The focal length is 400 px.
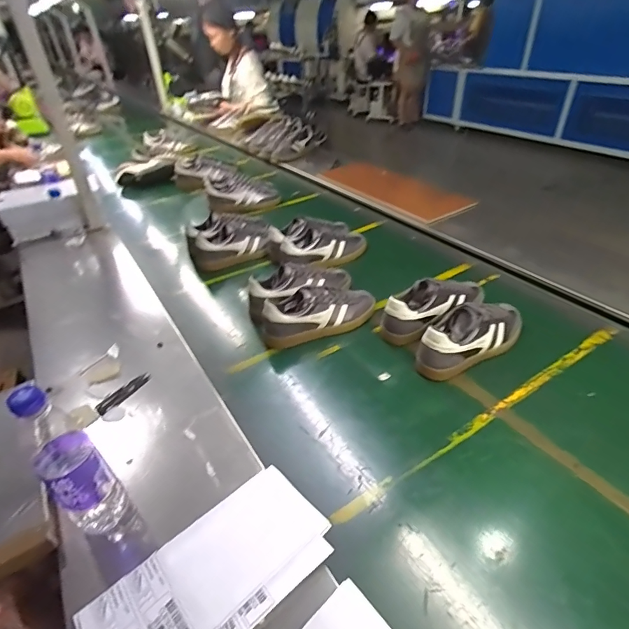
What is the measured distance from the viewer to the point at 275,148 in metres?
1.823

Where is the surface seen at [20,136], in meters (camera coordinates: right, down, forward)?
(-1.579, -0.956, 2.142)

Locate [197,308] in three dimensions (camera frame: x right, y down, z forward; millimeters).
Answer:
(-275, -14, 940)

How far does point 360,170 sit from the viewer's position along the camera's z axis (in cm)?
167.1

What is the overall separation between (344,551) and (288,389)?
0.977ft

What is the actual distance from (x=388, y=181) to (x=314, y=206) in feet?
1.360

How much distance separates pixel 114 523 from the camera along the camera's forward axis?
51.1cm

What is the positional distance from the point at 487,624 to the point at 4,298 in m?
2.633

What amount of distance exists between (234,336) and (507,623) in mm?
646

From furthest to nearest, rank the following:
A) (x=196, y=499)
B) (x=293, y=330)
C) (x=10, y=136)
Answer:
(x=10, y=136), (x=293, y=330), (x=196, y=499)

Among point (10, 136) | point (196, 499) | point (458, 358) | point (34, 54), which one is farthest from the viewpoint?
point (10, 136)

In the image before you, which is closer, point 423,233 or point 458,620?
point 458,620

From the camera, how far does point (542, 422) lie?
0.649 m

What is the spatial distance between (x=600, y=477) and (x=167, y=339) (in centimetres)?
76.8

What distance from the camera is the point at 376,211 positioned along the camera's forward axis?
1.380 m

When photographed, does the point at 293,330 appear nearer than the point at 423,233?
Yes

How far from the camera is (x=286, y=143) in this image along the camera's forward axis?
1835 millimetres

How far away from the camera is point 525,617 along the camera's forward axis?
1.464 ft

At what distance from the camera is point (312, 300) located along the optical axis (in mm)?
805

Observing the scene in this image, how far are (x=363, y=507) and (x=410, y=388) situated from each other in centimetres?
24.8

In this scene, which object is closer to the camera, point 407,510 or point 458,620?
point 458,620

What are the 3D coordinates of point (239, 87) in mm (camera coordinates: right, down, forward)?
(-472, -1433, 2517)

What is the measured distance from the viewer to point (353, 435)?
0.652 m
